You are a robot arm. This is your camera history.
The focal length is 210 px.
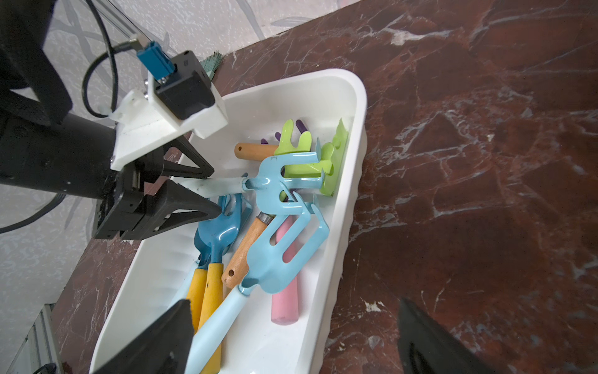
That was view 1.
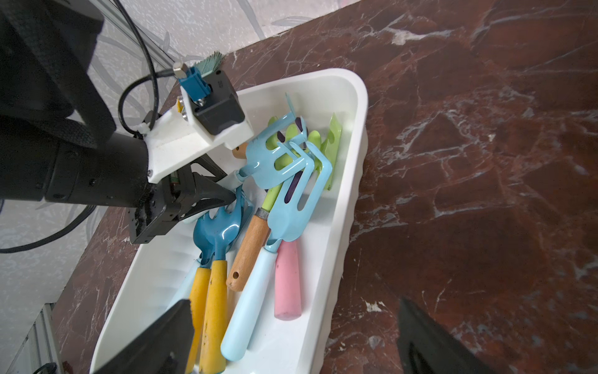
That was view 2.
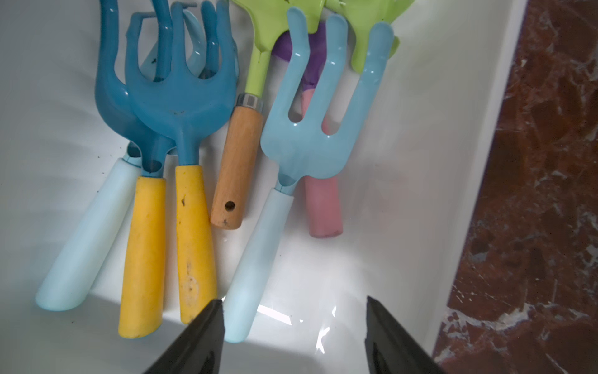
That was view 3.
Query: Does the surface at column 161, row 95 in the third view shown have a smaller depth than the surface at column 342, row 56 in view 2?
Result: yes
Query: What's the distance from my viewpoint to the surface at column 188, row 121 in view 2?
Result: approx. 150 mm
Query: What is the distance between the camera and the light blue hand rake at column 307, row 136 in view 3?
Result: approx. 148 mm
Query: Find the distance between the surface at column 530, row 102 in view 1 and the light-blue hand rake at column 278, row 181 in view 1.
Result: approx. 225 mm
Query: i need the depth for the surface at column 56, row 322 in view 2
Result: approx. 478 mm
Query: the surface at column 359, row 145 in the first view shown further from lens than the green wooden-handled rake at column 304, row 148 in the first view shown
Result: no
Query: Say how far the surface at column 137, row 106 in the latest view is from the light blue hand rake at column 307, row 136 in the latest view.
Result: approx. 113 mm
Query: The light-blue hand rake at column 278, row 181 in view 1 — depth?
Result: approx. 227 mm
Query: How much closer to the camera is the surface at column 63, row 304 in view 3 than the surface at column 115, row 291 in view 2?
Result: 258 mm
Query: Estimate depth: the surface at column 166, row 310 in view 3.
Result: approx. 165 mm
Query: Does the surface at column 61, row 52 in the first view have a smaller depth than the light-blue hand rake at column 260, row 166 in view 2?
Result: no
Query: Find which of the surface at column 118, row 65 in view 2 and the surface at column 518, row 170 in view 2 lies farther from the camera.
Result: the surface at column 118, row 65 in view 2
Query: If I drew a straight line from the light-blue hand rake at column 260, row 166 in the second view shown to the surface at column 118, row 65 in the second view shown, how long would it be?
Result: approx. 679 mm
